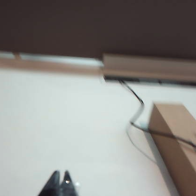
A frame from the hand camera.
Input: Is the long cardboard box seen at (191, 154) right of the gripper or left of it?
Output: right
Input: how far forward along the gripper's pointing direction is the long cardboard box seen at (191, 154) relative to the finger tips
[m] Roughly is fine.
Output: 0.18 metres
